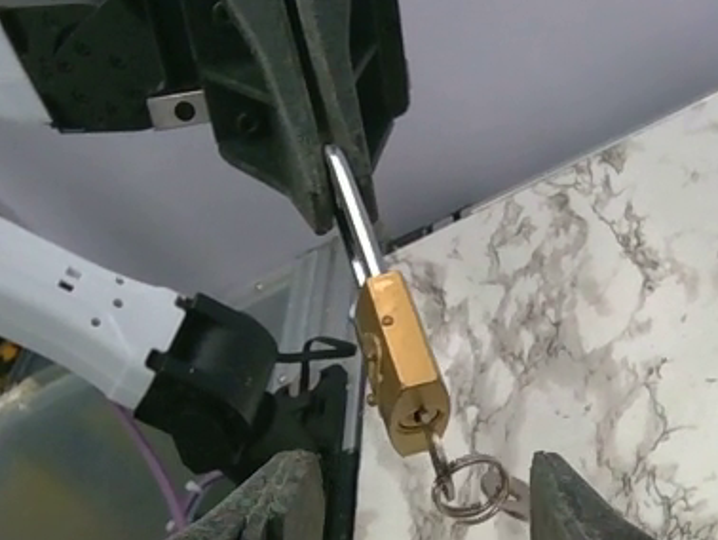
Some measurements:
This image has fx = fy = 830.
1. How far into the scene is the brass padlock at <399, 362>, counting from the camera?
Roughly 15.9cm
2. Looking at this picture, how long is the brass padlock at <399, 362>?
Roughly 3.5cm
